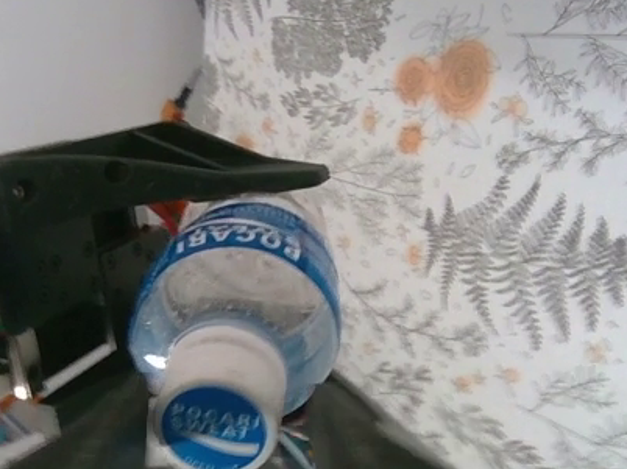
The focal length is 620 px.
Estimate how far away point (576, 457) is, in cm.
35.3
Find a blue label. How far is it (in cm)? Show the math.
Location: (214, 430)
Edge pixels: (161, 430), (265, 430)
Span in pixels = 265 - 161 = 104 px
True span ≈ 2.4 cm
Distance = focal length × true span / span in pixels = 620 × 2.4 / 104 = 14.3 cm
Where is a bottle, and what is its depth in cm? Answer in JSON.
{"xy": [236, 327], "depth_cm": 15.1}
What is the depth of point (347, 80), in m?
0.474
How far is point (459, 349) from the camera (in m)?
0.417
